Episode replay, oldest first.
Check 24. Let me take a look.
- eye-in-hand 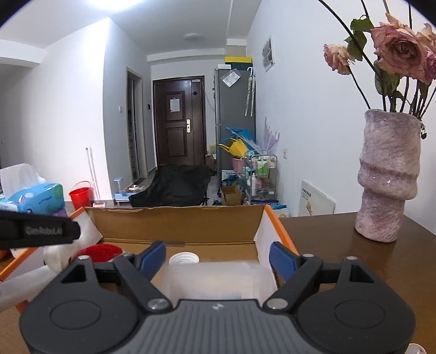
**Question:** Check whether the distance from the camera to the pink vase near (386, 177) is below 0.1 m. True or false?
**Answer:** False

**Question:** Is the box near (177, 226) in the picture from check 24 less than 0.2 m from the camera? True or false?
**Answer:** False

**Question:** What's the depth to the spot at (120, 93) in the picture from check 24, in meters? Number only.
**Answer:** 2.566

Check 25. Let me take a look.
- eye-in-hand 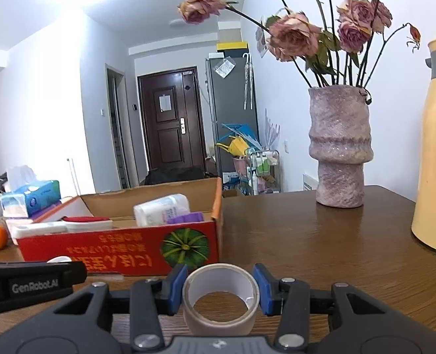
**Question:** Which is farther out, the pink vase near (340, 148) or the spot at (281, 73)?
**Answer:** spot at (281, 73)

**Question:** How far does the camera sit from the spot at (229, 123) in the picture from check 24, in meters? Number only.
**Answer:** 2.692

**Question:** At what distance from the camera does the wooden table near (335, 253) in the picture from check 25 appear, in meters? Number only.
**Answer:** 0.294

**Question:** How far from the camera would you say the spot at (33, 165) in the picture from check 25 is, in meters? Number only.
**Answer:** 2.508

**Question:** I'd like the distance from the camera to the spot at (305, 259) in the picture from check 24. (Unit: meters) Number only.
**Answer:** 0.094

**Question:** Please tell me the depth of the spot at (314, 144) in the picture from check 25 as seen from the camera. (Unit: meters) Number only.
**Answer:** 0.468

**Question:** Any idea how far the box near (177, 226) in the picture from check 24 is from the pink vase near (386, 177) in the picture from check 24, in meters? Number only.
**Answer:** 0.367

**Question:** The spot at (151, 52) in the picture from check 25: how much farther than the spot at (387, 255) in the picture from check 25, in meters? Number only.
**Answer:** 3.989

